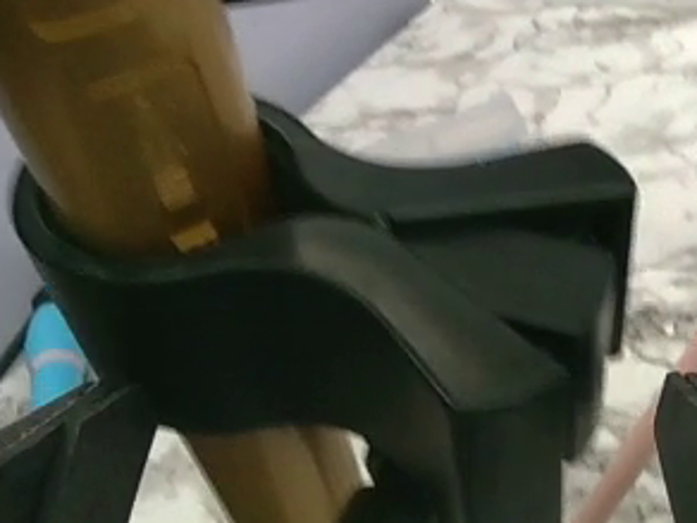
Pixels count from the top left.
(1) Of the spot at pixel (x=218, y=13) and the spot at pixel (x=691, y=304), which has the smaller depth?
A. the spot at pixel (x=218, y=13) B. the spot at pixel (x=691, y=304)
Solution: A. the spot at pixel (x=218, y=13)
(2) Of the spot at pixel (x=247, y=137) and the spot at pixel (x=89, y=10), which has the smaller depth?
A. the spot at pixel (x=247, y=137) B. the spot at pixel (x=89, y=10)
Solution: B. the spot at pixel (x=89, y=10)
(3) Of the spot at pixel (x=442, y=65) and the spot at pixel (x=559, y=316), which has the smaller depth?
A. the spot at pixel (x=559, y=316) B. the spot at pixel (x=442, y=65)
Solution: A. the spot at pixel (x=559, y=316)
(4) What distance is the spot at pixel (x=101, y=204) from the camera at?
A. 131 millimeters B. 197 millimeters
Solution: A. 131 millimeters
